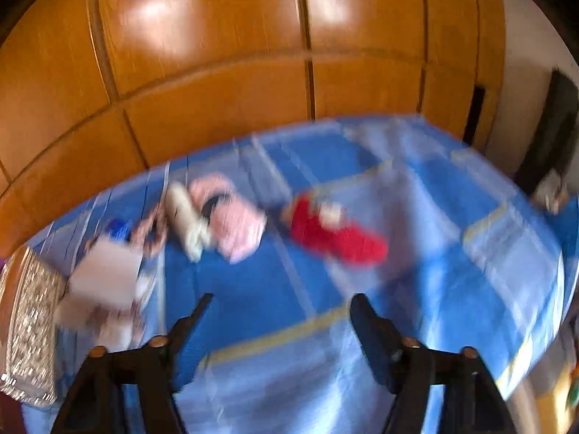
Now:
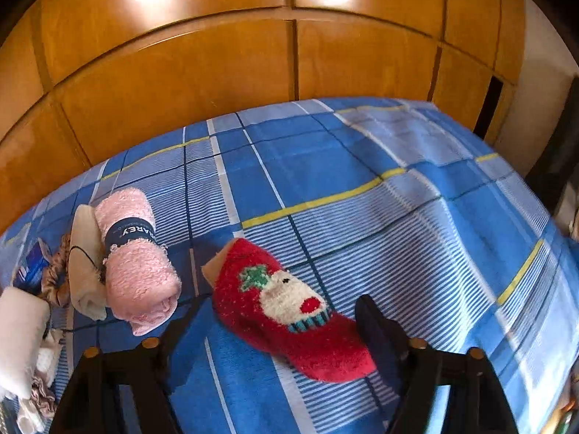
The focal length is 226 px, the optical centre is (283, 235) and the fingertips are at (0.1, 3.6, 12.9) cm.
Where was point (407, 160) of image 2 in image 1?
[394, 156]
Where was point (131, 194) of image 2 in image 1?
[218, 176]
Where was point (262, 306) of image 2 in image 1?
[320, 224]
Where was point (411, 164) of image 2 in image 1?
[396, 158]
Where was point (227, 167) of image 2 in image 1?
[274, 164]
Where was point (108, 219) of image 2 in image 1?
[205, 190]
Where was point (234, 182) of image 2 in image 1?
[281, 172]
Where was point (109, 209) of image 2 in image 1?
[204, 185]
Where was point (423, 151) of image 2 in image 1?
[406, 150]
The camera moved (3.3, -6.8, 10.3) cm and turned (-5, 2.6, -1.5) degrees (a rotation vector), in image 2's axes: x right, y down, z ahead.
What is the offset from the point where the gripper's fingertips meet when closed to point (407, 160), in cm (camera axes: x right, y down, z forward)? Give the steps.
Same point in image 1: (394, 156)
Lens distortion: too large to triangulate
Depth by eye ≈ 20.4 cm
Right of the camera ≈ 13.2 cm
Down from the camera ≈ -7.9 cm
Offset = (right, down, depth) - fingertips = (13.2, -7.9, 20.4) - (0.1, 3.6, 12.9) = (13.1, -11.5, 7.5) cm
Would the fingertips close on that exact spot? no
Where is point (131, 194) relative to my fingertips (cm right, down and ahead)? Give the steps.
Same point in image 1: (218, 176)
Lens distortion: too large to triangulate
Depth by eye ≈ 15.6 cm
Right of the camera ≈ -12.6 cm
Down from the camera ≈ -3.4 cm
Offset = (right, down, depth) - fingertips = (-12.6, -3.4, 15.6) - (0.1, 3.6, 12.9) = (-12.7, -7.0, 2.7) cm
Would the fingertips close on that exact spot? no
